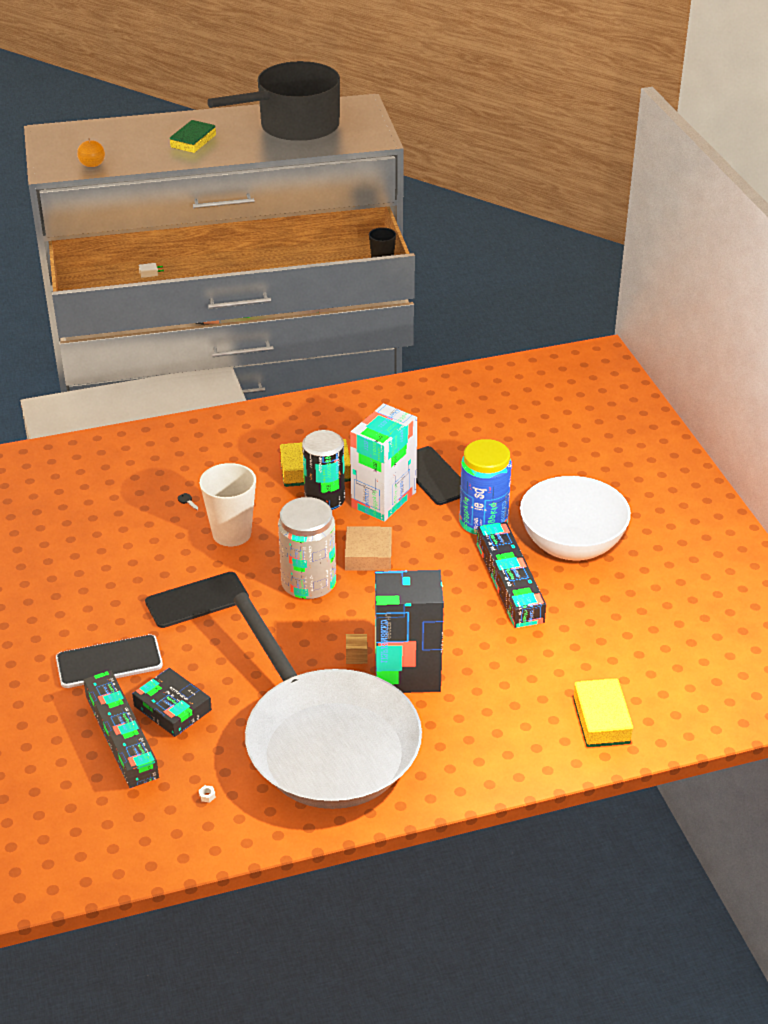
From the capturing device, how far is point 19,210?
5086mm

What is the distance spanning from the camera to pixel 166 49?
5.547 metres

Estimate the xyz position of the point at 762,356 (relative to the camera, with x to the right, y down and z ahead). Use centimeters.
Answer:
(58.2, -23.9, 249.7)

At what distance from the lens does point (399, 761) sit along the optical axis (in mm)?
2220

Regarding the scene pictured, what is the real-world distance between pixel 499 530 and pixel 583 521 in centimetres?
15.4

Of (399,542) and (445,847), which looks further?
(445,847)

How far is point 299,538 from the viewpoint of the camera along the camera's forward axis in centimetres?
239.6

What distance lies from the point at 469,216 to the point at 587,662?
2.917 metres

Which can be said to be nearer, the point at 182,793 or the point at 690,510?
the point at 182,793

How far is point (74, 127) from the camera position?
3.988 meters

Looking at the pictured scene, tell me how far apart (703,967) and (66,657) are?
1.349 m

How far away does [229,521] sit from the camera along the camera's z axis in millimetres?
2528

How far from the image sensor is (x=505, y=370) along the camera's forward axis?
2.943 m

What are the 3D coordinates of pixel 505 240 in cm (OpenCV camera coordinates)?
(37.0, -82.7, 494.4)

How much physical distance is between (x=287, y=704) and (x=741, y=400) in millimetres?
893

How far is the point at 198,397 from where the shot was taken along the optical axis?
12.549ft

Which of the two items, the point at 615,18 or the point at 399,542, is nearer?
the point at 399,542
